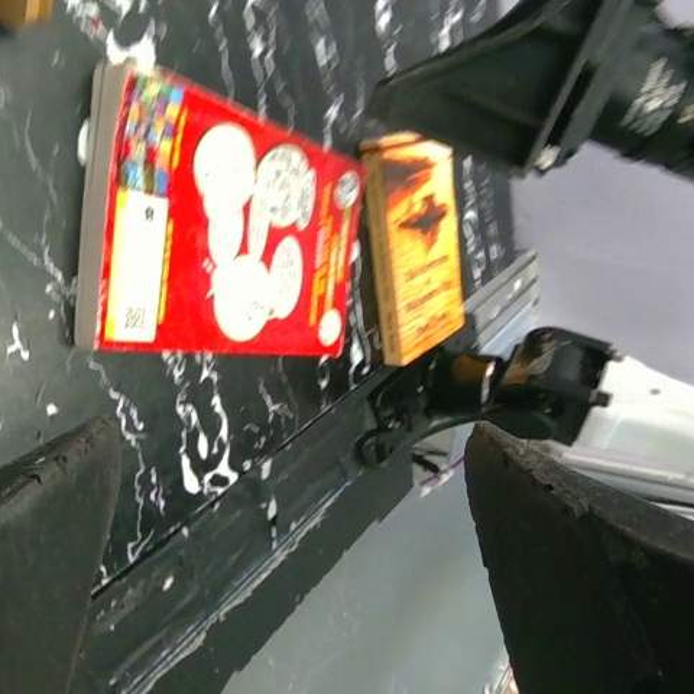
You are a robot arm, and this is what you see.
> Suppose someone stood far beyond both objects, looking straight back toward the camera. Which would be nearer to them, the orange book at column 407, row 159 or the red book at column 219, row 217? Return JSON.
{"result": "the orange book"}
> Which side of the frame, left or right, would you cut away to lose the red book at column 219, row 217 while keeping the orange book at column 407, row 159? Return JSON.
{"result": "left"}
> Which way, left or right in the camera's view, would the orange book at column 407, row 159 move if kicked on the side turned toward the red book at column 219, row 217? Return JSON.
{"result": "right"}
